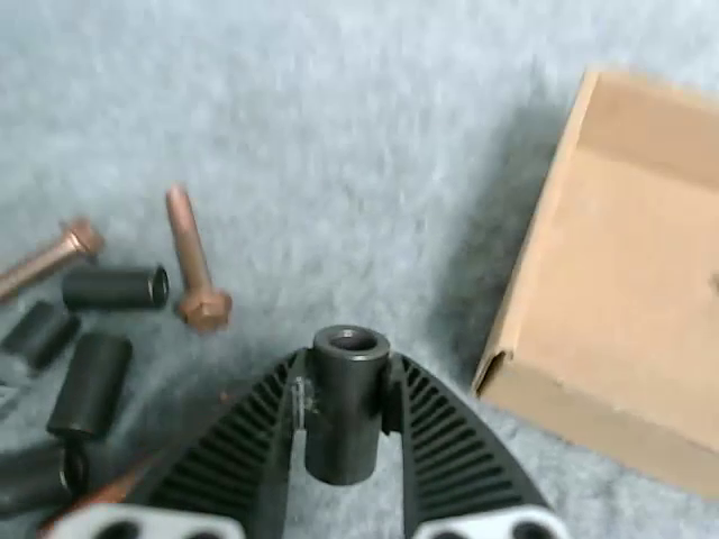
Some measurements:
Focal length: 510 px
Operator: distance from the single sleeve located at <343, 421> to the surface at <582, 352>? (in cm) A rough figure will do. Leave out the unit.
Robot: 11
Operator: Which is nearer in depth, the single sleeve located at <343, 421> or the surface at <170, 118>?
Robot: single sleeve located at <343, 421>
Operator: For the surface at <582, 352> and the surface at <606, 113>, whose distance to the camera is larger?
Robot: surface at <606, 113>
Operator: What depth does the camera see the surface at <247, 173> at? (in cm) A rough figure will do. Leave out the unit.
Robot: 24
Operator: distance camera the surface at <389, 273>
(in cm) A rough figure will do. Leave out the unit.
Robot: 21
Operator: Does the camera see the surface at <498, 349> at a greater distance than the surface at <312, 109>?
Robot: nope
